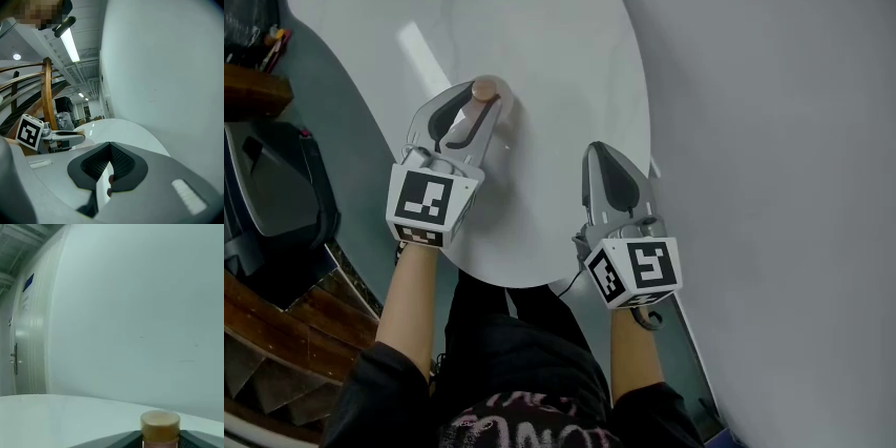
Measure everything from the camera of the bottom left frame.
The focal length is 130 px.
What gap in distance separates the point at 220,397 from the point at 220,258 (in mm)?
458

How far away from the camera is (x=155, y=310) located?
0.458 m

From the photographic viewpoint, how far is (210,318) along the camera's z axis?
33.7 centimetres

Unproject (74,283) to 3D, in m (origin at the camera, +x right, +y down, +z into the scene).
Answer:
(-0.215, -0.294, 0.796)

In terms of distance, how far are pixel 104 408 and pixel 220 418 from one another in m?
0.386

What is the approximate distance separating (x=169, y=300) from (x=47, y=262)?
3.764 ft

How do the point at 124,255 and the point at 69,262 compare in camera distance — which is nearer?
the point at 124,255

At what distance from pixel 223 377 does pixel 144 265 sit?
1.637 ft

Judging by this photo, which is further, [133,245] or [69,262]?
[69,262]

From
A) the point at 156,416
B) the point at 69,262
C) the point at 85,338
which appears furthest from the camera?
the point at 69,262

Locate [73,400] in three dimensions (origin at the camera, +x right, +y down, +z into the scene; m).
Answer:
(-0.171, 0.260, 0.543)

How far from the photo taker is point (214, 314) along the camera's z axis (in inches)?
13.00

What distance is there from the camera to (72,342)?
0.727 metres

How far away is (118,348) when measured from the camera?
53.4 centimetres

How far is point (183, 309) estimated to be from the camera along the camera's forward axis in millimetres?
396

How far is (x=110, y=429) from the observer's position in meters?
0.286

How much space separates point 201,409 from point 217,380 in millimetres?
105

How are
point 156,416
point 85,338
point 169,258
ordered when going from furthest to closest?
point 85,338, point 169,258, point 156,416

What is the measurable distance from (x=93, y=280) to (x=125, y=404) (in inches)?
23.04

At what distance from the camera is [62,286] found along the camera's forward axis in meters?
0.884

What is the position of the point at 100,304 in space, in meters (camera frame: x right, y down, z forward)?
(-0.052, -0.141, 0.631)

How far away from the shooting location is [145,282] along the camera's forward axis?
1.648 ft
